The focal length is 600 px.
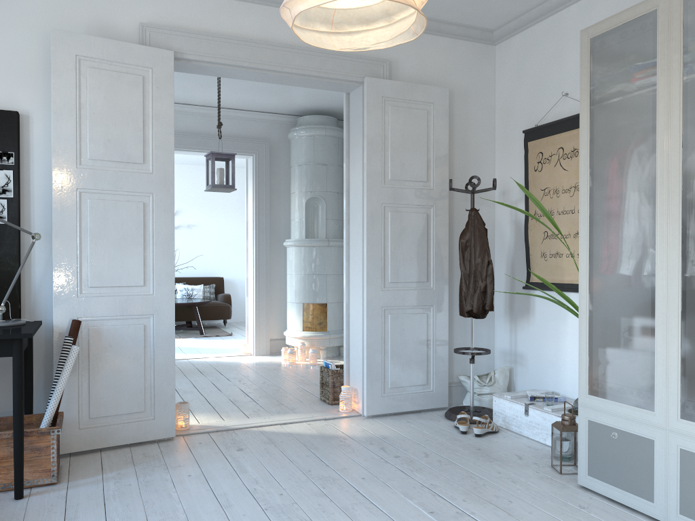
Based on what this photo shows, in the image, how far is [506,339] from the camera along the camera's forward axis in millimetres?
4531

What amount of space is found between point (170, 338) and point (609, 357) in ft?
12.1

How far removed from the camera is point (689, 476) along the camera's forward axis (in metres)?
2.35

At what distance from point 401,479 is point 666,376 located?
1307mm

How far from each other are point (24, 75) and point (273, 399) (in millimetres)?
2781

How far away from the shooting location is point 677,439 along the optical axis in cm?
240

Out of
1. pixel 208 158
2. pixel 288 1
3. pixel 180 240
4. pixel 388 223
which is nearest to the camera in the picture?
pixel 288 1

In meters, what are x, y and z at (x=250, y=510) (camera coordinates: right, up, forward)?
(-0.42, -1.04, 2.61)

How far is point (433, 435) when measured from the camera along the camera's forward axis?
147 inches

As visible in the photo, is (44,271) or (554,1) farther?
(554,1)

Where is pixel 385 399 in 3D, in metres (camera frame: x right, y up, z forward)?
(0.26, -0.90, 4.20)

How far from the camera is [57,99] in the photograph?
3.28 m

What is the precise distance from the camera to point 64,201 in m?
3.30

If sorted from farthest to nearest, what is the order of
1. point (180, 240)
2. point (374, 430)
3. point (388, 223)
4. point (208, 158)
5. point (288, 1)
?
point (180, 240) > point (208, 158) > point (388, 223) > point (374, 430) > point (288, 1)

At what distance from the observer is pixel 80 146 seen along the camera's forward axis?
3.35 metres

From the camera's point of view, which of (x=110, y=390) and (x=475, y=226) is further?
(x=475, y=226)

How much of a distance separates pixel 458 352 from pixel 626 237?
1938 millimetres

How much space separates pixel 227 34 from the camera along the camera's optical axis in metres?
3.81

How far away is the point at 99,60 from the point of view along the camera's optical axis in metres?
3.39

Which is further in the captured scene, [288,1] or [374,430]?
[374,430]

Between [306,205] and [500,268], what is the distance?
111 inches

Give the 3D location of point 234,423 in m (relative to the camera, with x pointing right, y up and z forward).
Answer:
(-0.75, -1.00, 3.97)

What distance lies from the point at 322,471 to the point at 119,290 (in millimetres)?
1543
